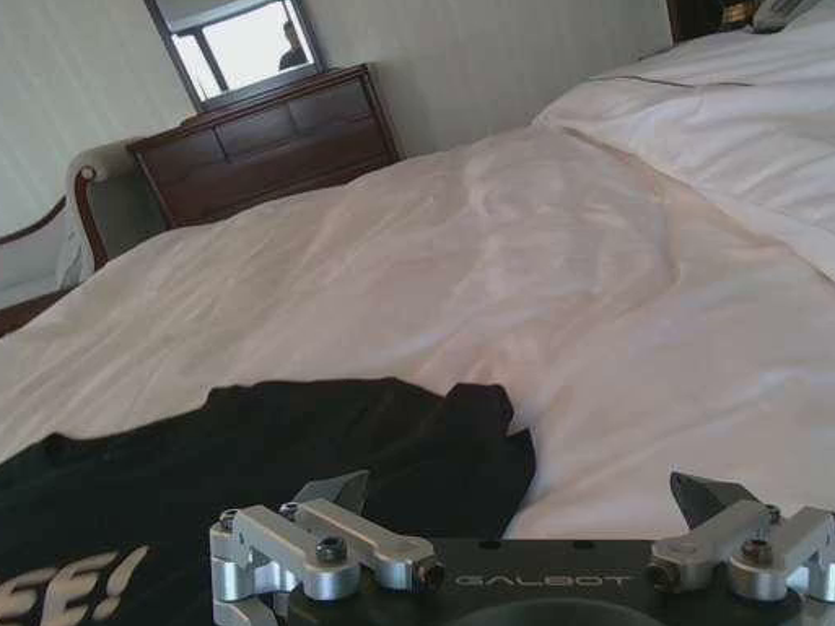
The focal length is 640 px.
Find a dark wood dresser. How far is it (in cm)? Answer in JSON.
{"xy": [311, 134], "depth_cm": 296.5}
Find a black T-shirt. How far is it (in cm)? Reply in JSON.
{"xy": [95, 592], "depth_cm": 39.9}
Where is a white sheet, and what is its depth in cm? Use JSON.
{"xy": [658, 337], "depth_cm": 45.1}
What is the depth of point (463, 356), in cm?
55.6
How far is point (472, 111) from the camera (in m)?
3.45
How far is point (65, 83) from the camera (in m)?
3.19
